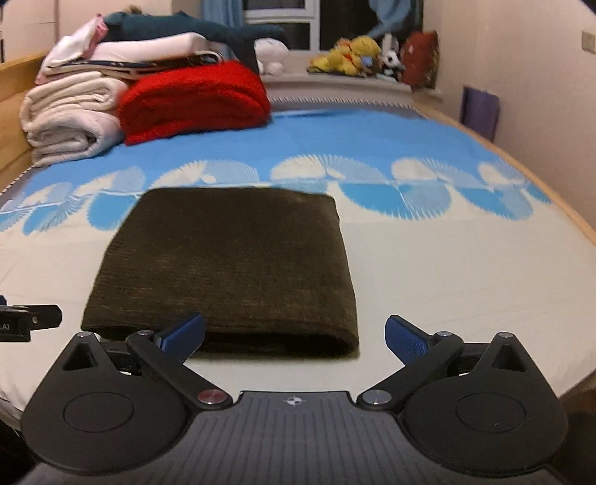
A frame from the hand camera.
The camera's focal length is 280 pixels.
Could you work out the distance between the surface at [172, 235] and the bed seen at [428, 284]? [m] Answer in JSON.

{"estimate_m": 0.368}

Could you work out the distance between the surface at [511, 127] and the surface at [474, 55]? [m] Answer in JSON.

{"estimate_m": 0.495}

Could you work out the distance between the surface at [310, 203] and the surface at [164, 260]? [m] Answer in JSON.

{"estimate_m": 0.220}

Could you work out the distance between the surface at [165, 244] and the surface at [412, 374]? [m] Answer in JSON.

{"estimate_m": 0.351}

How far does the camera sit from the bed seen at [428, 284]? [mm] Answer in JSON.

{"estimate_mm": 365}

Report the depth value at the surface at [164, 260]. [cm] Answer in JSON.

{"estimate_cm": 32.5}

